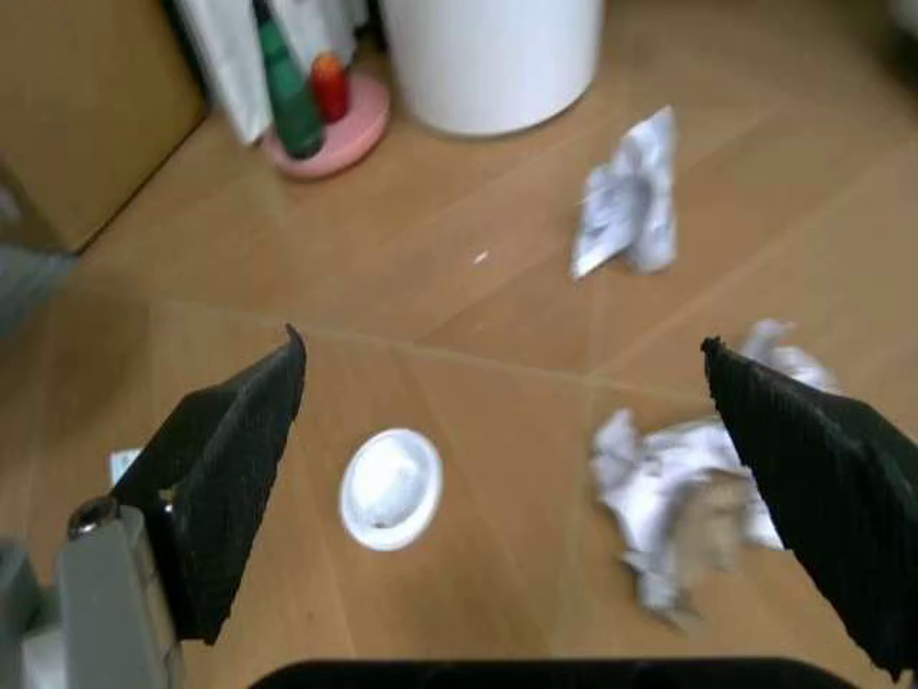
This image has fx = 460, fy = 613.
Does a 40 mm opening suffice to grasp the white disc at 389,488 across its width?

Nope

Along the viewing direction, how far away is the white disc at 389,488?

433 mm

